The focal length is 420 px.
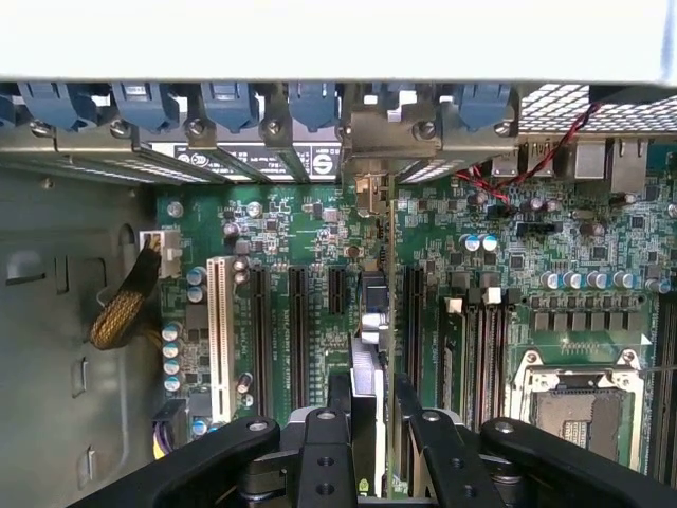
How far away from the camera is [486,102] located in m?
0.097

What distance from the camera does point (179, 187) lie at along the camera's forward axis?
21.9 cm

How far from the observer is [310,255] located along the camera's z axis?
223 mm

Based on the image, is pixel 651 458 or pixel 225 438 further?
pixel 651 458

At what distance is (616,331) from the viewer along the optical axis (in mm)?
229

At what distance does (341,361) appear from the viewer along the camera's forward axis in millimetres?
229

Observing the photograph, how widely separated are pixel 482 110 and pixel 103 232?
0.537 feet

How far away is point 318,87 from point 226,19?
3.1 centimetres

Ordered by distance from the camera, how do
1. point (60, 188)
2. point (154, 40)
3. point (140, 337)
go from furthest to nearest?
point (140, 337)
point (60, 188)
point (154, 40)

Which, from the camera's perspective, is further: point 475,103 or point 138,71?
point 475,103

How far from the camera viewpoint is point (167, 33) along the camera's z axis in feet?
0.218

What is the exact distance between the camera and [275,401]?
22.8cm

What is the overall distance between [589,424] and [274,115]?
24.1cm

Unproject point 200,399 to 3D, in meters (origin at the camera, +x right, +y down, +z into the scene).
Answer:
(-0.074, 0.076, 0.223)

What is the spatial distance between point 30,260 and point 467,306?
0.617ft

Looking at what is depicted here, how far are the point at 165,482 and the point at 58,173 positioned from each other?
11.6 centimetres

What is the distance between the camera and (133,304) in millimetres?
157

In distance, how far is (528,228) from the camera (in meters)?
0.215

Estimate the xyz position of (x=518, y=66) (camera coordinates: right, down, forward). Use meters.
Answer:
(0.030, -0.032, 0.069)

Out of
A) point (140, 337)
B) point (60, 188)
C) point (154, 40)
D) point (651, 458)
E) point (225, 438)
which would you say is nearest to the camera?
point (154, 40)

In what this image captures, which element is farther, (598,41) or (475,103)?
(475,103)

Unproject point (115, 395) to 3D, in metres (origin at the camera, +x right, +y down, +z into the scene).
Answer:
(-0.103, 0.063, 0.192)

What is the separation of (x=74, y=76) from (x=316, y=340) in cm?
17.9
